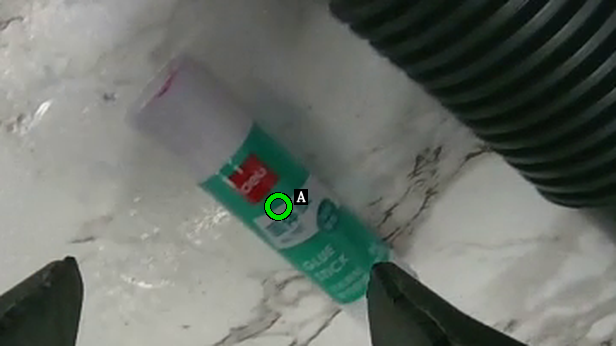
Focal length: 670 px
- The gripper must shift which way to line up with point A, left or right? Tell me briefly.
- Right, that's it.
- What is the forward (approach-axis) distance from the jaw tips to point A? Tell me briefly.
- It's 1.5 cm.
